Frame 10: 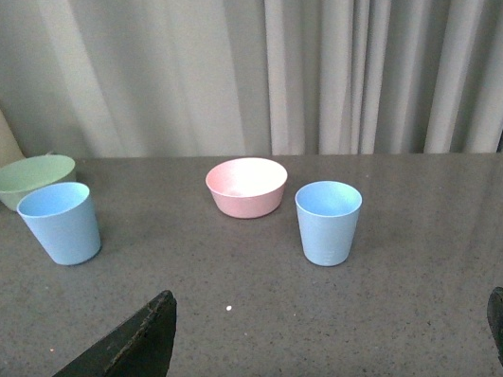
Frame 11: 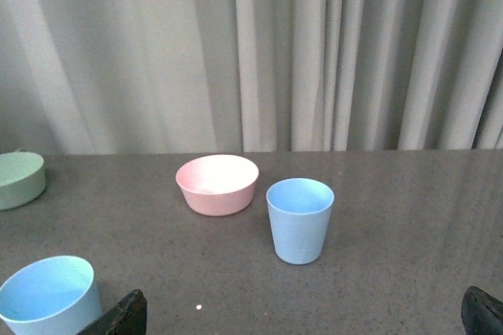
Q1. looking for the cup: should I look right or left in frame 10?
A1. Right.

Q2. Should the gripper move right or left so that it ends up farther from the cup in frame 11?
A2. Right.

